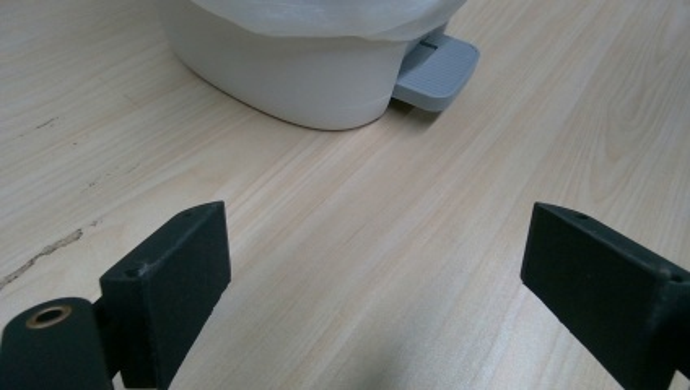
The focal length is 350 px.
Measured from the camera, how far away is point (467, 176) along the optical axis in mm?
211

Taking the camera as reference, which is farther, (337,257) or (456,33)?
(456,33)

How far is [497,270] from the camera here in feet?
0.580

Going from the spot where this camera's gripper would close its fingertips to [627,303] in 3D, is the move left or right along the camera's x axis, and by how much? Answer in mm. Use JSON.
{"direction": "right", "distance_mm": 40}

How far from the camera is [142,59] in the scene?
0.801ft

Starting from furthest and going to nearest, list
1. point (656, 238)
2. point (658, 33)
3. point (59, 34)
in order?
point (658, 33) > point (59, 34) > point (656, 238)

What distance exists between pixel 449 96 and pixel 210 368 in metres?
0.184

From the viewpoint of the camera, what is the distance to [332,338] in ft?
0.499

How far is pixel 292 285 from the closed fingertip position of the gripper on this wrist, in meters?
0.070

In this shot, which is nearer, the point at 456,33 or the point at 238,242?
the point at 238,242

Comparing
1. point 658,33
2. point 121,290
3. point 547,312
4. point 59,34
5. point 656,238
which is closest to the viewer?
point 121,290

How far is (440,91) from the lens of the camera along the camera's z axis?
0.207m

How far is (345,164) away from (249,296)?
91 millimetres

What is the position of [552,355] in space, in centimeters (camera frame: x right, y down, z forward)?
(9.2, 7.1, 15.5)

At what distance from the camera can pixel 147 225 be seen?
173 millimetres

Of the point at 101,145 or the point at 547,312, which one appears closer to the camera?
the point at 547,312

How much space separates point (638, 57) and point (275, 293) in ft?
1.184

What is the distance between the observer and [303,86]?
0.190 m

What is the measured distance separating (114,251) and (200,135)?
0.262ft

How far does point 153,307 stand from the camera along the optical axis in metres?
0.065

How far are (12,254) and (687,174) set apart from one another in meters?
0.380

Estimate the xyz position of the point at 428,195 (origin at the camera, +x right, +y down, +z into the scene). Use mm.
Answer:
(47, 0, 200)

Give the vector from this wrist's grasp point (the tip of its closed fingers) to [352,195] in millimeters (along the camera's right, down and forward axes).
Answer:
(-6, -7, 82)

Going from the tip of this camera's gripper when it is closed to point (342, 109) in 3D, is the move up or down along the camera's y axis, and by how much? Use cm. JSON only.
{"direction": "up", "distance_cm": 5.7}

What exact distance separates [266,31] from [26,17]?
23.9cm

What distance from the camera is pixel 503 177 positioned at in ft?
0.698

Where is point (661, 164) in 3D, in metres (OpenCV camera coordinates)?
(0.207, -0.020, 0.230)
